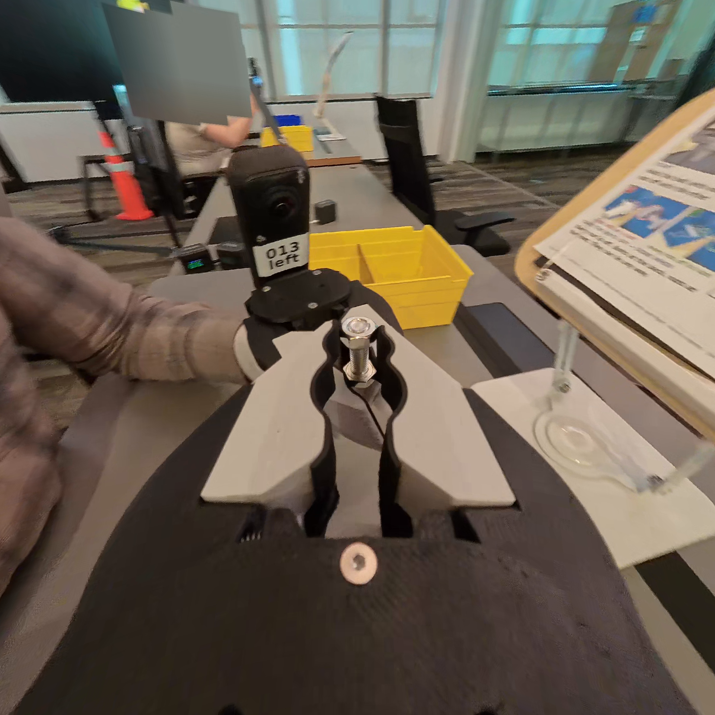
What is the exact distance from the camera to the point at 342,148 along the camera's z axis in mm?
1849

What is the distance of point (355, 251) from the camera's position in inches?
24.07

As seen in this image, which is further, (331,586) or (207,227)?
(207,227)

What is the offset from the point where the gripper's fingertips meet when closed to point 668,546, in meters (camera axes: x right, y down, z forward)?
(0.284, 0.188, 0.122)

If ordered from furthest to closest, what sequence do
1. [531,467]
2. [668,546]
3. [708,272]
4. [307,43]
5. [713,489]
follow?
[307,43] > [713,489] > [668,546] > [708,272] > [531,467]

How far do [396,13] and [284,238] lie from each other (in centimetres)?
559.8

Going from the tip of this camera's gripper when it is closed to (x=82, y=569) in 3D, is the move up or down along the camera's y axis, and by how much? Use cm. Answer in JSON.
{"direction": "down", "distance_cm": 20.8}

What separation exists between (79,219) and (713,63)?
462.2 centimetres

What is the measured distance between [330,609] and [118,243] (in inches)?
140.18

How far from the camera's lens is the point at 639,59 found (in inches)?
166.45

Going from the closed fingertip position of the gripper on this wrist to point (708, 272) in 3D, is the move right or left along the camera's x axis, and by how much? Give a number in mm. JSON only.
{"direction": "right", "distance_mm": 256}

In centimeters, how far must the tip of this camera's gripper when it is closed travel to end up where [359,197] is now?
127.1

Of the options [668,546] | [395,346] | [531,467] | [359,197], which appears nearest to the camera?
[531,467]

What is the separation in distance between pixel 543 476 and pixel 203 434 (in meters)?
0.083

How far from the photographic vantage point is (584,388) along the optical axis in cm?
41.3

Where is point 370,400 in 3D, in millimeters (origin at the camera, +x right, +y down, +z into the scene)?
(7, 22, 158)

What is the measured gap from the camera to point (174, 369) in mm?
369

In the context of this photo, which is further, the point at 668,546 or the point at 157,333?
the point at 157,333

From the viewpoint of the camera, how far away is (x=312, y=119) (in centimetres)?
415.5

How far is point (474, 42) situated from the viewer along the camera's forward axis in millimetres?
3785

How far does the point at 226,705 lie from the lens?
0.037 m

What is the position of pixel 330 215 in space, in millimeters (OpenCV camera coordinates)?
(-91, -485, 1021)

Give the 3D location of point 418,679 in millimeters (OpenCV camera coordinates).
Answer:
(8, 41, 39)

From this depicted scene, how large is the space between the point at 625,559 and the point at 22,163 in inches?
247.26

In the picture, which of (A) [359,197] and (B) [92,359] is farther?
(A) [359,197]

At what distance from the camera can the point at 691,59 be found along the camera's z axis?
4.146 m

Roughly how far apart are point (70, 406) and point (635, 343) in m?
1.886
